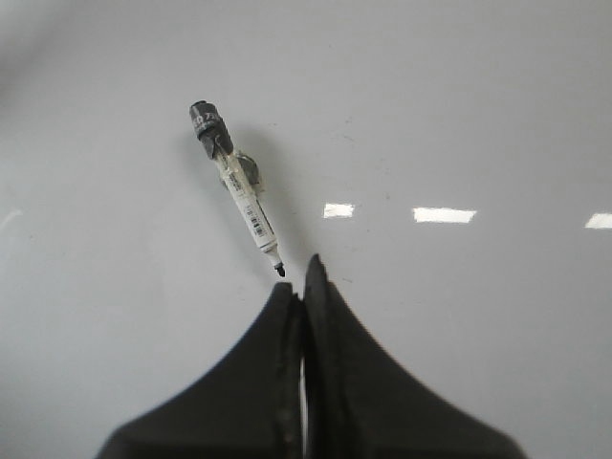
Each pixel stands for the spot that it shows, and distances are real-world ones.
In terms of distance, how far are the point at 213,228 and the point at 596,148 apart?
30.0 cm

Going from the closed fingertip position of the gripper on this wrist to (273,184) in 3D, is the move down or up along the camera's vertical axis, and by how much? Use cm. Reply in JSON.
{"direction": "up", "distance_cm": 5.3}

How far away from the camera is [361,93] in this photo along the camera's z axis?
0.367m

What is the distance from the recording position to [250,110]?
36.4cm

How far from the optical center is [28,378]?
341 millimetres

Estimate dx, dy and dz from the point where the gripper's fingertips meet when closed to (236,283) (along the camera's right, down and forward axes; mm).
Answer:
(-52, 22, 236)

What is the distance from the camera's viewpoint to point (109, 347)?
0.345m

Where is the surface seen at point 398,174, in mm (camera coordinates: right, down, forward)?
(71, -28, 363)

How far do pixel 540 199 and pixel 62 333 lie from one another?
1.211ft

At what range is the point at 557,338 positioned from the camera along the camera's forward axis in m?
0.354

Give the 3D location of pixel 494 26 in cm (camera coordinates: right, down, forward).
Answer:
(14.8, -14.5, 37.4)

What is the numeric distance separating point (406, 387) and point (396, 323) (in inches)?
11.59

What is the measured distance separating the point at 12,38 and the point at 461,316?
400 mm

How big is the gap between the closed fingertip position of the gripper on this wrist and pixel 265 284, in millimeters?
240

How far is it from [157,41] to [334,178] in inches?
6.77

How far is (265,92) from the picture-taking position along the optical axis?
365mm

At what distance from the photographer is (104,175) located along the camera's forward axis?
1.170ft

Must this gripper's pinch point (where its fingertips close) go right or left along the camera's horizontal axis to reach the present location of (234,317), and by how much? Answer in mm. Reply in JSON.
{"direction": "left", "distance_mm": 53}

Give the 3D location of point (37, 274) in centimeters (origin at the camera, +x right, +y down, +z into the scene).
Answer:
(-19.7, 4.7, 34.9)

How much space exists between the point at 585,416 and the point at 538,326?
2.88 inches

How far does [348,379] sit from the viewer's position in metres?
0.070

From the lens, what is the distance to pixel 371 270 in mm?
356
